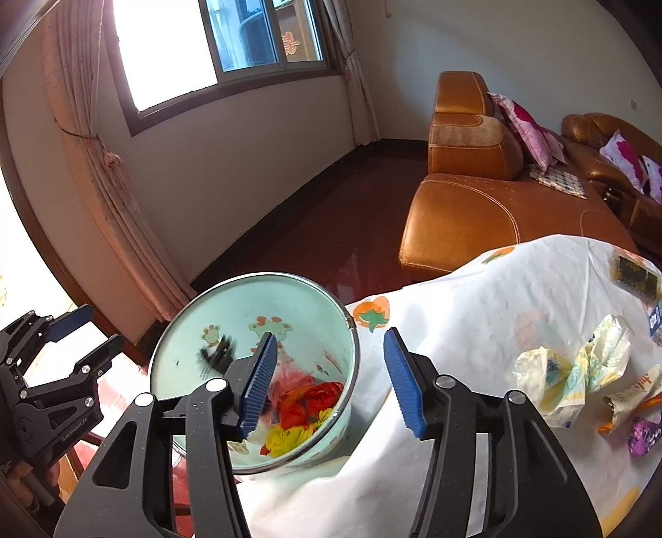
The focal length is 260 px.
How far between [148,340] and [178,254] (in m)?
0.428

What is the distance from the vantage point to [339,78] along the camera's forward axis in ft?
5.774

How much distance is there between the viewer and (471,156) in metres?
0.839

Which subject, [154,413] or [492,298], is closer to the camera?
[154,413]

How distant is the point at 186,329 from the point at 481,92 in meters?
1.450

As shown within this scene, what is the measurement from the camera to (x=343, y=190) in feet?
6.064

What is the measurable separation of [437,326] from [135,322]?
3.780 feet

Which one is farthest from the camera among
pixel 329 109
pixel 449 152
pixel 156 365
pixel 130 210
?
pixel 329 109

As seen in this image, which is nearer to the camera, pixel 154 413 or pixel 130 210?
pixel 154 413

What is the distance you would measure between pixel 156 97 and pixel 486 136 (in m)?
1.435

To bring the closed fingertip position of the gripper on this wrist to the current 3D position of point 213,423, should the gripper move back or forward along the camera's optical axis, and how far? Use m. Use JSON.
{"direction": "back", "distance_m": 0.072}

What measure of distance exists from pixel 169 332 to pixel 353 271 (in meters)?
0.992

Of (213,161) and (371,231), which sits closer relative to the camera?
(213,161)

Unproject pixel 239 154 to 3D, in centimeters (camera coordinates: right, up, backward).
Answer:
(-46.9, 62.6, -120.9)

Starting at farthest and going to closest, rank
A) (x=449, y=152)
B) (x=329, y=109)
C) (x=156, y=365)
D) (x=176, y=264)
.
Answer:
(x=329, y=109) > (x=176, y=264) > (x=449, y=152) > (x=156, y=365)

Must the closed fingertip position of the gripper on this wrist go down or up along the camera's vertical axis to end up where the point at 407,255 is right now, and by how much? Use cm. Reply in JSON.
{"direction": "up", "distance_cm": 8.4}

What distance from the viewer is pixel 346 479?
0.365ft

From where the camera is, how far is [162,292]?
87.1 cm

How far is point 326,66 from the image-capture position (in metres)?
1.674

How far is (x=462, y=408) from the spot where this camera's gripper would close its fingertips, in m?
0.079

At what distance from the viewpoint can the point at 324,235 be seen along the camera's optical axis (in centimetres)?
145.3

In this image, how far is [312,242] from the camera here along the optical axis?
1.416 m

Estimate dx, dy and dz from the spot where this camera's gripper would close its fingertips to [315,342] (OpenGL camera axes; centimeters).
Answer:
(-1.7, -5.8, -20.6)

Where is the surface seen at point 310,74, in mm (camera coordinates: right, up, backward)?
(-126, 1457, -1477)

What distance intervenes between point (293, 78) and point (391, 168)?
111.8 cm

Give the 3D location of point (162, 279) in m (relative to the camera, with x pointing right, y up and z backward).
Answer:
(-0.643, -0.031, -0.846)

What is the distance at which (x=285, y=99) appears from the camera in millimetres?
1355
